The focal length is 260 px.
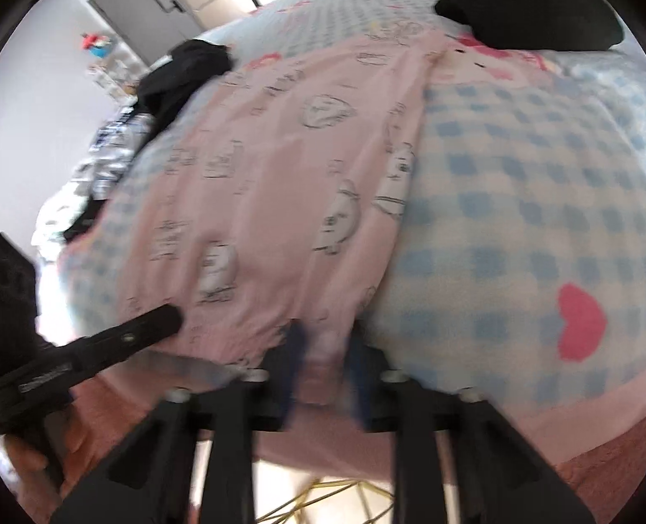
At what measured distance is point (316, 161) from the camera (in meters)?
0.150

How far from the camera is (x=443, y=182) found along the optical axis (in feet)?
0.382

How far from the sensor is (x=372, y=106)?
0.160 metres

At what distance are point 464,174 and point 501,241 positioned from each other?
0.041 meters

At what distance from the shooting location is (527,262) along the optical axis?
0.293ft

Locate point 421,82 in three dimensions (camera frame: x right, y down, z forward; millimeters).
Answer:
(79, -143, 157)

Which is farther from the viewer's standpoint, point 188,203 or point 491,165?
point 188,203

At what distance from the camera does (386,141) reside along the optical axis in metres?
0.140

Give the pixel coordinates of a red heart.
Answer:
(580, 324)

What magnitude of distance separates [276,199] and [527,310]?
14.5 cm

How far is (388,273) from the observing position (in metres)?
0.112

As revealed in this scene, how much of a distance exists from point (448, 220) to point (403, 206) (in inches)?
0.92

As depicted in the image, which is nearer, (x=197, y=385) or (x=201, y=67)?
(x=197, y=385)

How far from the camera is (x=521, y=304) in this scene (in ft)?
0.281

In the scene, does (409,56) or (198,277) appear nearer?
(198,277)

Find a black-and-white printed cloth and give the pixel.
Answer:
(110, 157)

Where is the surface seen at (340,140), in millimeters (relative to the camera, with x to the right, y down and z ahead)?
(11, -78, 152)

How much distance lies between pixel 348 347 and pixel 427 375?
3.7 cm

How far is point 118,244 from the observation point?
216 millimetres
